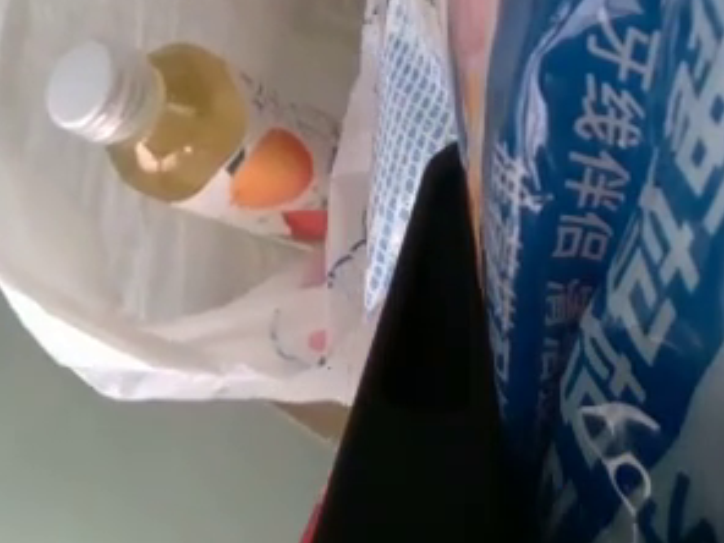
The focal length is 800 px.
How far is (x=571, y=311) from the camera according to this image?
0.239ft

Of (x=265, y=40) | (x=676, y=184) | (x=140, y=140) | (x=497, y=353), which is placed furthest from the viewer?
(x=265, y=40)

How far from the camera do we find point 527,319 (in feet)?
0.246

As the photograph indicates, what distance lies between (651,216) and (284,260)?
0.344 metres

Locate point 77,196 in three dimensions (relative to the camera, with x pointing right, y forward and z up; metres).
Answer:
(-0.125, 0.367, 0.034)

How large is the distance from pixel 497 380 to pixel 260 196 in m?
0.272

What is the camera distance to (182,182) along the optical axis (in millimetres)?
323

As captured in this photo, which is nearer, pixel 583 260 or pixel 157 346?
pixel 583 260

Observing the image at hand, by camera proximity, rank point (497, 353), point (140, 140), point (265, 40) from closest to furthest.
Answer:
1. point (497, 353)
2. point (140, 140)
3. point (265, 40)

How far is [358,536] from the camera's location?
0.071 meters

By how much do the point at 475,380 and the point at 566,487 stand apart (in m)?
0.013

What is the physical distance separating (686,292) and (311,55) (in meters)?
0.417

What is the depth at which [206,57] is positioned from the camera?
1.065 ft

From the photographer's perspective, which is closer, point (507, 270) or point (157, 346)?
point (507, 270)

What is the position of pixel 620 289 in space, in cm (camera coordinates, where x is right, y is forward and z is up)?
(2.2, 6.5, -0.2)

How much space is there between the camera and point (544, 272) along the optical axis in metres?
0.072

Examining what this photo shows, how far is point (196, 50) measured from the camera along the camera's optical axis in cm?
32.3

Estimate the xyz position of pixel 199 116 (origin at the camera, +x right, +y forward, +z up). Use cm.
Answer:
(-6.3, 31.6, 6.1)

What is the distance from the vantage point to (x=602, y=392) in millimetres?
68

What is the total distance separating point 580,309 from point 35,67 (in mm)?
342

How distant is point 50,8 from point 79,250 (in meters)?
0.113

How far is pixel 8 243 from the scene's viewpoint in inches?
12.98
